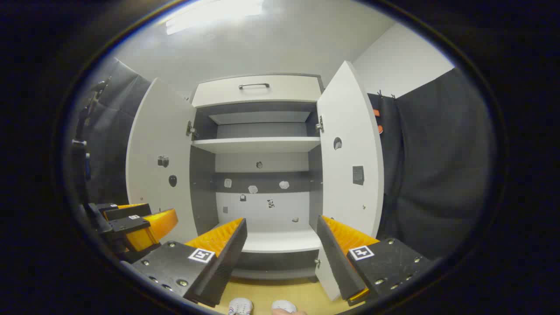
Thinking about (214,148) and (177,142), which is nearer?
(177,142)

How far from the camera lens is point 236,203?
2.245 feet

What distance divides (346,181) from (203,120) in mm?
616

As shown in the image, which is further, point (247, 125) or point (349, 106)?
point (247, 125)

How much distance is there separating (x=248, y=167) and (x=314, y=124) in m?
0.40

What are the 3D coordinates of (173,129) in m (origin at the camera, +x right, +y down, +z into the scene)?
(-0.338, -0.111, 0.336)

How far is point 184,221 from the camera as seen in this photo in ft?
1.15

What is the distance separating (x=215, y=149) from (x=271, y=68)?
1749 millimetres

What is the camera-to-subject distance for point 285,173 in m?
0.72

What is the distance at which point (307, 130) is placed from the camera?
695 mm

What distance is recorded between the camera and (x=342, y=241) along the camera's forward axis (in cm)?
8.7

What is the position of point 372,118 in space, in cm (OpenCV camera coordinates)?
(16.3, -8.6, 20.5)

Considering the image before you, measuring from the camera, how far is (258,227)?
0.64 meters

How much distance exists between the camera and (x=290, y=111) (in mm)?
572

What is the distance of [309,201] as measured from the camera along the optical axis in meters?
0.70

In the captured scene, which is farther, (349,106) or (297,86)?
(297,86)

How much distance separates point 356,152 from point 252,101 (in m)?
0.40

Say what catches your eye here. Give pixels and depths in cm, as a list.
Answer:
- cabinet [258, 92]: 46.7 cm
